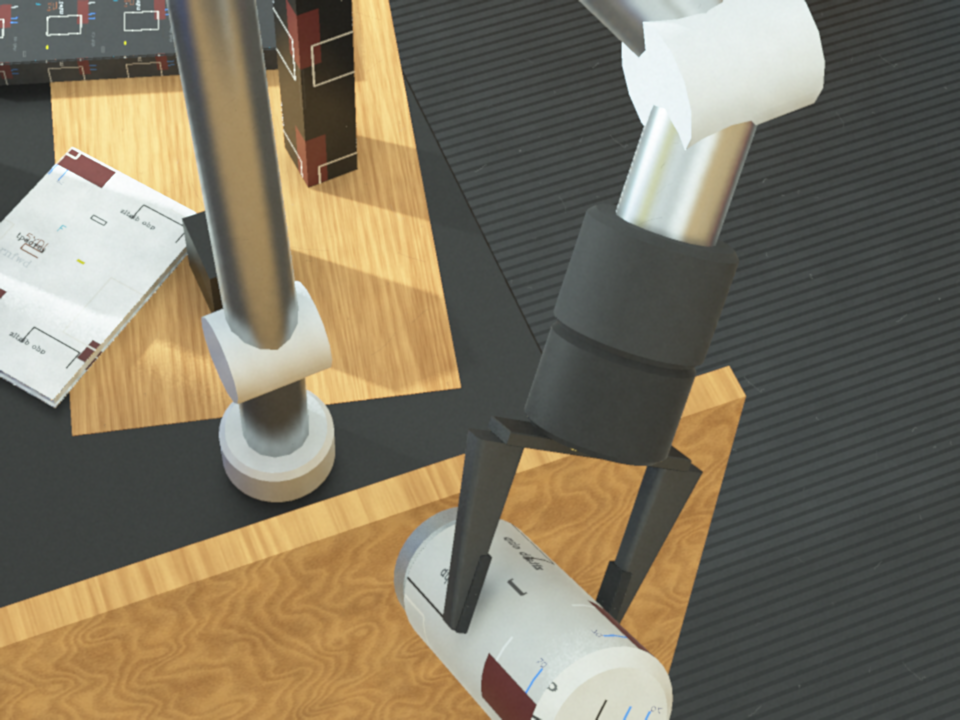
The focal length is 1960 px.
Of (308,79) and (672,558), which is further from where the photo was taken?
(308,79)

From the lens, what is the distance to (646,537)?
844mm

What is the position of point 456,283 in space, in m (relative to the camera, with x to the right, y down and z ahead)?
(-0.016, -0.053, 1.359)

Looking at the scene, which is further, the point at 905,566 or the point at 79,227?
the point at 905,566

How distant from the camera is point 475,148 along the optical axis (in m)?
2.262

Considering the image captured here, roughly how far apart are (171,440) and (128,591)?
1.132 feet

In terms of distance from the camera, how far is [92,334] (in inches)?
51.70

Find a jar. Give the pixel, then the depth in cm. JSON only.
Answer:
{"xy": [528, 634], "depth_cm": 79.2}

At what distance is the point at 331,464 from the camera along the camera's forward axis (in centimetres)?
126.8

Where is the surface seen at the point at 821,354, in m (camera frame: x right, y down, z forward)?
(0.371, -0.006, 2.124)

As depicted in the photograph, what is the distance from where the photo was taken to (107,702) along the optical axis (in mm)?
1021

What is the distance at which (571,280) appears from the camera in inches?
31.20

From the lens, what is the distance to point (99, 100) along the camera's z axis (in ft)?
4.713

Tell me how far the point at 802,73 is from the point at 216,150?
0.358m

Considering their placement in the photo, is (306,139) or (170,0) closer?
(170,0)

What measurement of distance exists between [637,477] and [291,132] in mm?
457

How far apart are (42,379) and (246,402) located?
0.178 metres

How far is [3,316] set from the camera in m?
1.319
